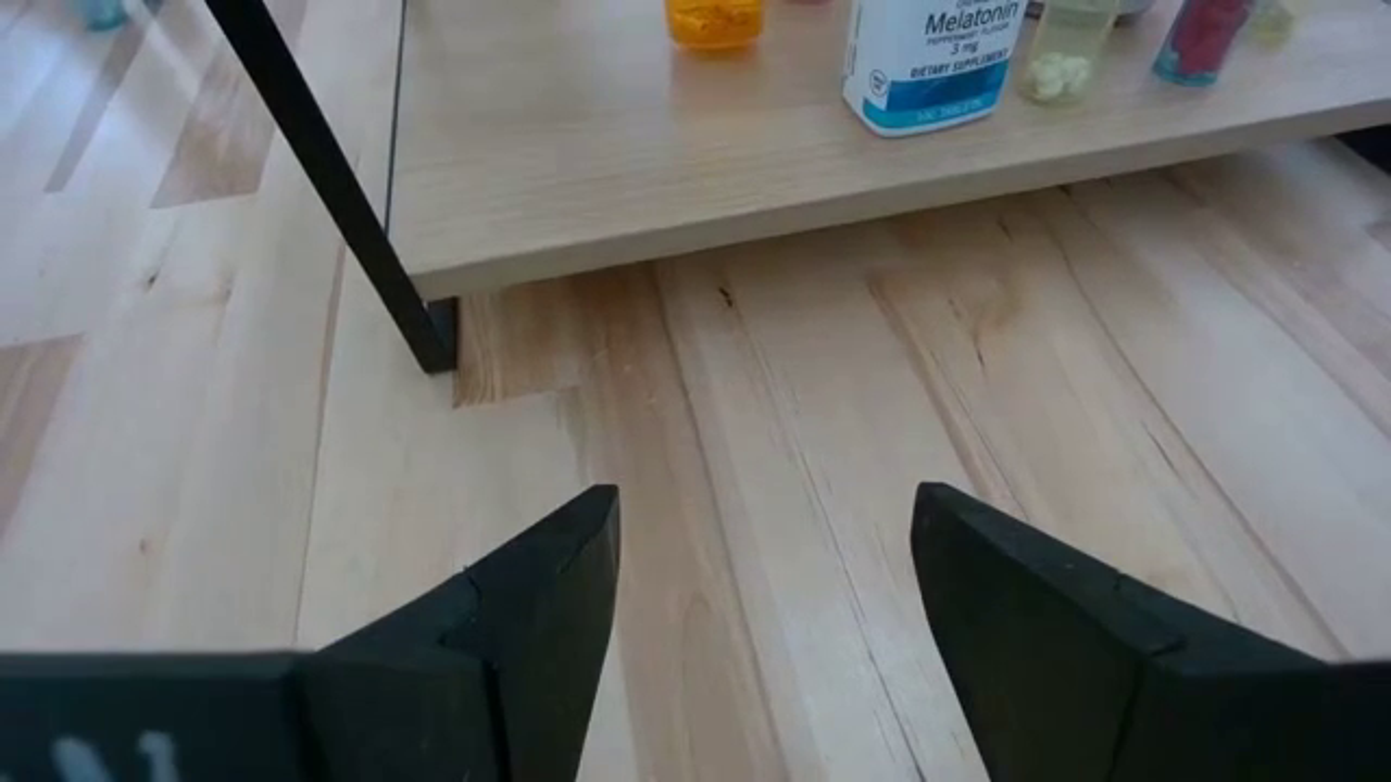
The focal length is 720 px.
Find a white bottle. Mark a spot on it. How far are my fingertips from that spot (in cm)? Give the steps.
Where the fingertips would meet: at (782, 515), depth: about 10.9 cm
White bottle: at (929, 51), depth: about 21.8 cm
Ahead = object depth - fingertip depth = 21.8 - 10.9 = 10.9 cm
Right of the fingertips: about 5.6 cm
Down from the fingertips: about -12.4 cm
Distance = sqrt(ahead^2 + right^2 + down^2) = sqrt(10.9^2 + 5.6^2 + (-12.4)^2) = 17.4 cm
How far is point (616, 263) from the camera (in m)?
0.230
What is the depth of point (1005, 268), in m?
0.273
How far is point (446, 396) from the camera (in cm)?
24.4
